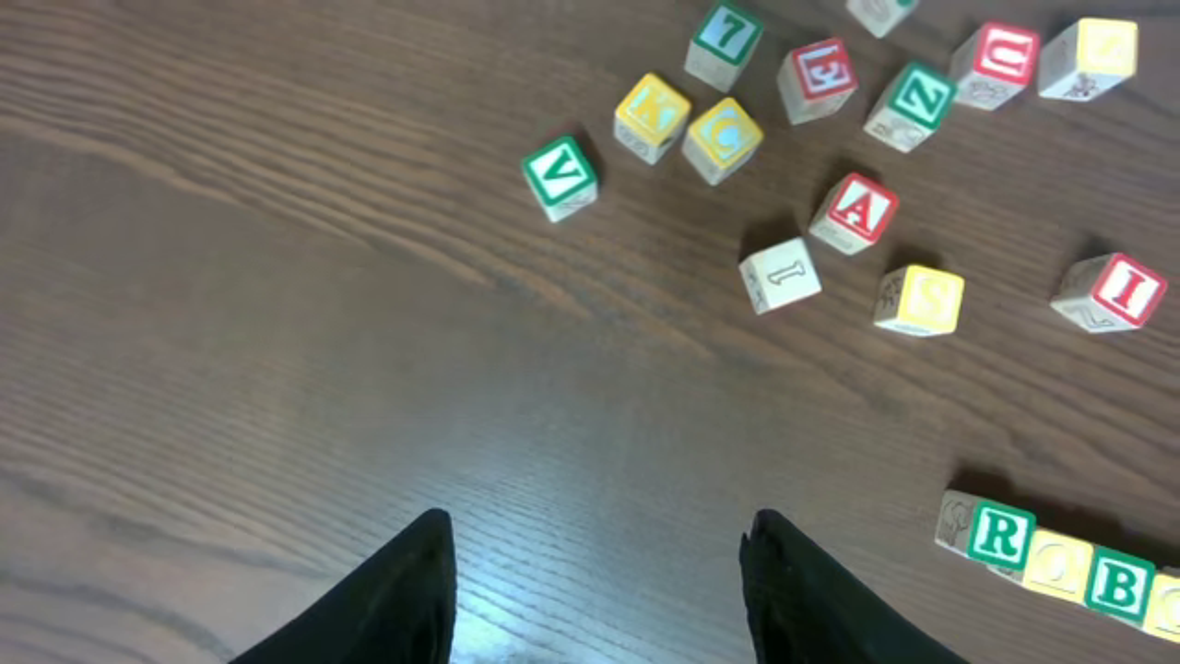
The width of the yellow-faced cube near (723, 139) is 3.7cm.
The yellow-faced cube near (723, 139) and the block near (1112, 292) are 21.4cm apart.
From the look of it, the yellow-faced cube near (723, 139) is 31.6cm from the camera.
The block near (1112, 292) lies at roughly 30.4cm from the camera.
